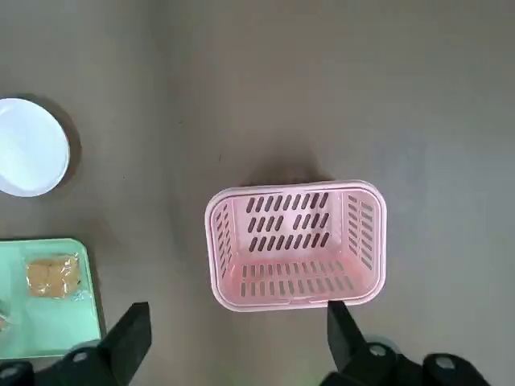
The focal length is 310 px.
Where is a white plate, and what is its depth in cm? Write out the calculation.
Location: (35, 148)
Endpoints: (35, 104), (35, 195)
Size in pixels = 195 - 104 = 91 px
Physical size ≈ 17.3 cm
Depth = focal length * physical size / size in pixels = 310 * 17.3 / 91 = 58.9 cm
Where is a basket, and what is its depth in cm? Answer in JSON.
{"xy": [290, 247], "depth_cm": 62.7}
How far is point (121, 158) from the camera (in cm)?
59.9
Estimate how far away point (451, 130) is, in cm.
58.1
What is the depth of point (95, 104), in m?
0.580
